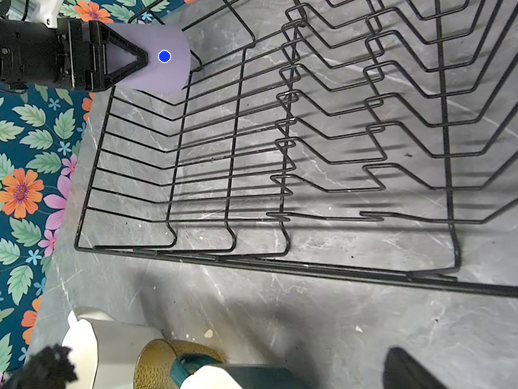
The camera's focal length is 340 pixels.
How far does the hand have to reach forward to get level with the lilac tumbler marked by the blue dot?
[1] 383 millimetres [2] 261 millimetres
[1]
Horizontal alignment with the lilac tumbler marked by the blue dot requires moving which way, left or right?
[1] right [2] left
[2]
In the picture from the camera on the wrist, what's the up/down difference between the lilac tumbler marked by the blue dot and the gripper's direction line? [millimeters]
19 millimetres up
